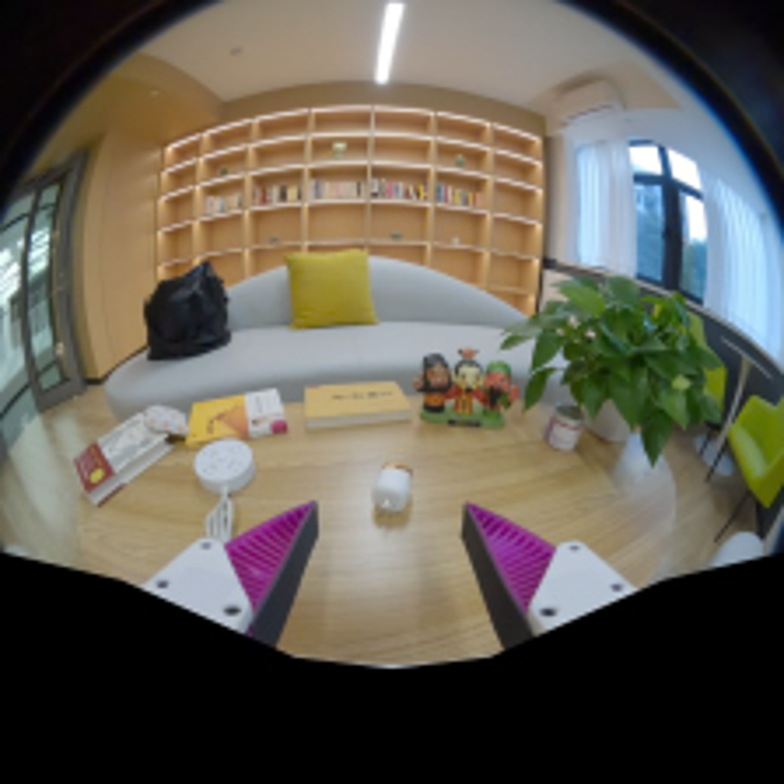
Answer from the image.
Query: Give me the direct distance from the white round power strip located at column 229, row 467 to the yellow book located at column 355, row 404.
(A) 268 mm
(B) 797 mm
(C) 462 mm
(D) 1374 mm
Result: (A)
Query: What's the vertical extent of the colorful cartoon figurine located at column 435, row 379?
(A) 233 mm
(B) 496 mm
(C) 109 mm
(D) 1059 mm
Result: (C)
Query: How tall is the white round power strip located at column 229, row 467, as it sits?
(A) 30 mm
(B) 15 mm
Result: (A)
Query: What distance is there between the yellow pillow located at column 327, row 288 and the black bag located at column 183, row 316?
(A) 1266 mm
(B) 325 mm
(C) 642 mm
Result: (C)
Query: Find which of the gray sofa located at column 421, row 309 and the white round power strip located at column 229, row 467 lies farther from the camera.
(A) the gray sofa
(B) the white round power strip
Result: (A)
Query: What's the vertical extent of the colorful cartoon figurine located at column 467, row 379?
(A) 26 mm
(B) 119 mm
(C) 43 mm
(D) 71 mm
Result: (B)
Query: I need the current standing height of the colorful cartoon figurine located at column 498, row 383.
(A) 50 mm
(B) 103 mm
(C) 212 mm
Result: (B)
